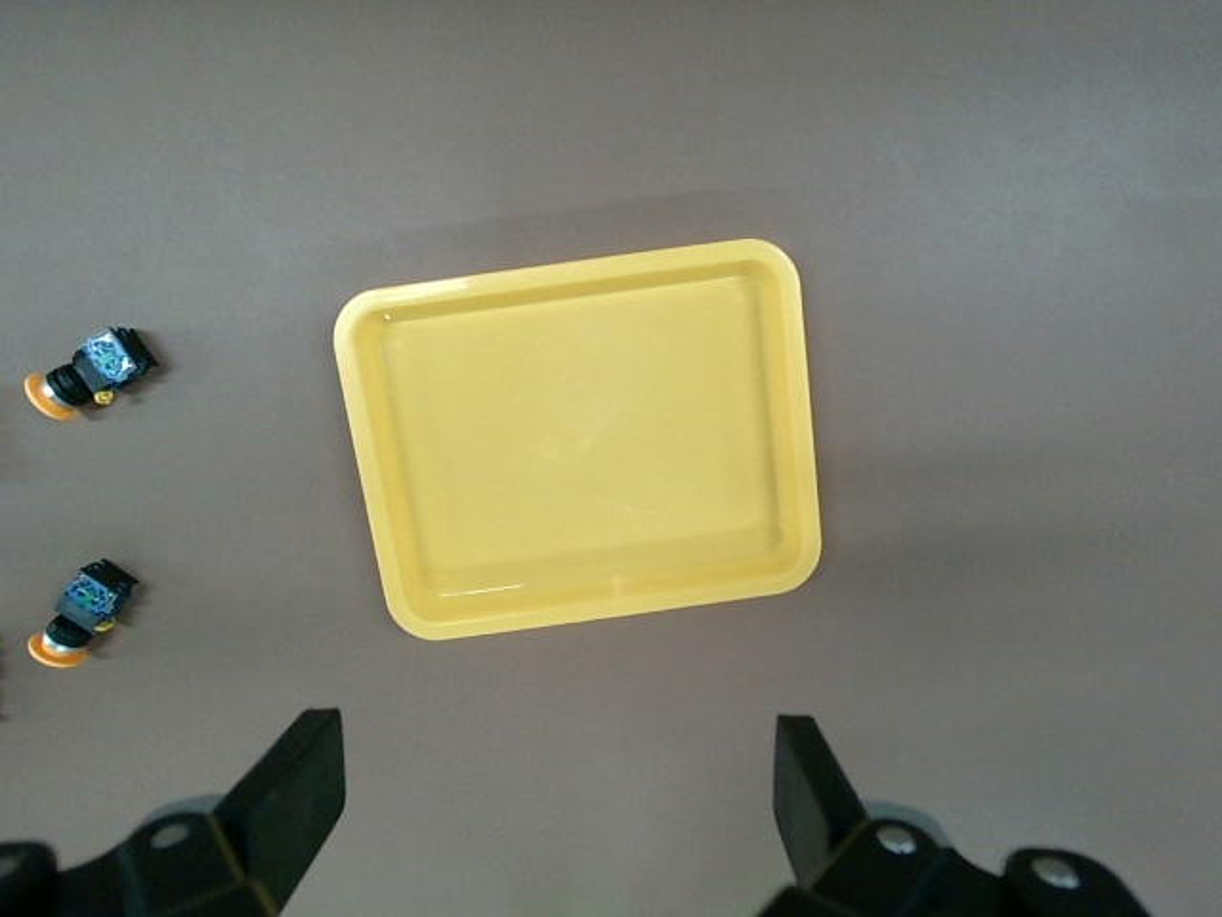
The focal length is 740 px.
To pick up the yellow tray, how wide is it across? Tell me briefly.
Maybe 13.1 in.
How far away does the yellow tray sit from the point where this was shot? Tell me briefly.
Estimated at 22.3 in.
